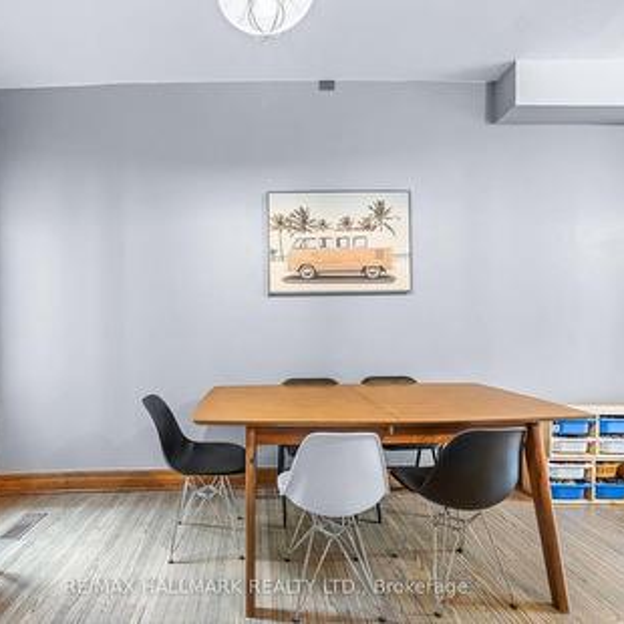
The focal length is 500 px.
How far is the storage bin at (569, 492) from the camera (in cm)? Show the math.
Edges: (551, 491), (587, 491)
Actual span: about 24.8 cm
Span in the image = 587 - 551 = 36 px
Depth = focal length * actual span / span in the image = 500 * 24.8 / 36 = 344.4 cm
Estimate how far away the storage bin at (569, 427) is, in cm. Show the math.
Edges: (552, 427), (591, 427)
Actual span: about 25.9 cm
Span in the image = 591 - 552 = 39 px
Depth = focal length * actual span / span in the image = 500 * 25.9 / 39 = 332.1 cm
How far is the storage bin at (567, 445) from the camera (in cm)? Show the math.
Edges: (550, 445), (589, 447)
Actual span: about 25.8 cm
Span in the image = sqrt((589 - 550)^2 + (447 - 445)^2) = 39 px
Depth = focal length * actual span / span in the image = 500 * 25.8 / 39 = 330.8 cm
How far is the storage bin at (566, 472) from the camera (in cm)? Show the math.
Edges: (549, 471), (587, 471)
Actual span: about 25.5 cm
Span in the image = 587 - 549 = 38 px
Depth = focal length * actual span / span in the image = 500 * 25.5 / 38 = 335.5 cm
